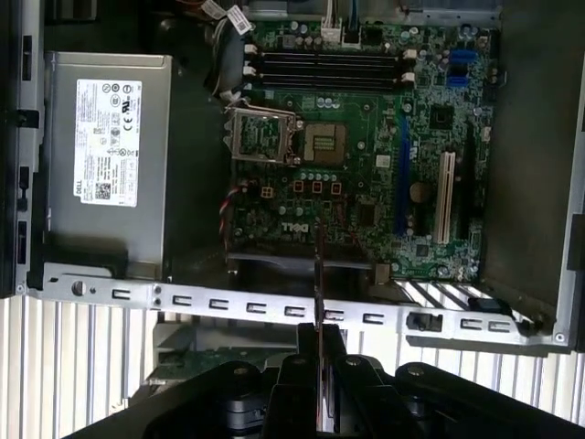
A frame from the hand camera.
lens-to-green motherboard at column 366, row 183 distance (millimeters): 355
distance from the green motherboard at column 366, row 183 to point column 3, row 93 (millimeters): 285
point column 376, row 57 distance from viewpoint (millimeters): 342
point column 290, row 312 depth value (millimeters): 205
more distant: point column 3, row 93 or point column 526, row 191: point column 526, row 191
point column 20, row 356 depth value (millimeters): 404
